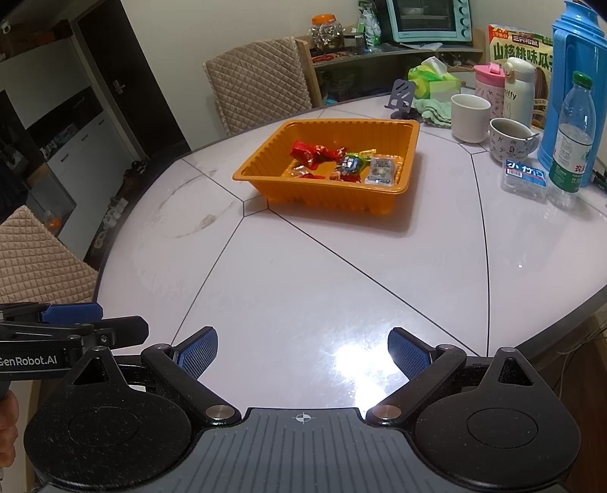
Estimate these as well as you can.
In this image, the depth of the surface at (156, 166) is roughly 2.576 meters.
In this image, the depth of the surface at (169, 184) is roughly 0.651 meters.
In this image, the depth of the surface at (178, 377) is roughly 0.071 meters.
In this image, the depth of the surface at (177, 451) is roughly 0.042 meters.
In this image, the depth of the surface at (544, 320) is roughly 0.240 meters.
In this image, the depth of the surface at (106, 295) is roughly 0.453 meters.
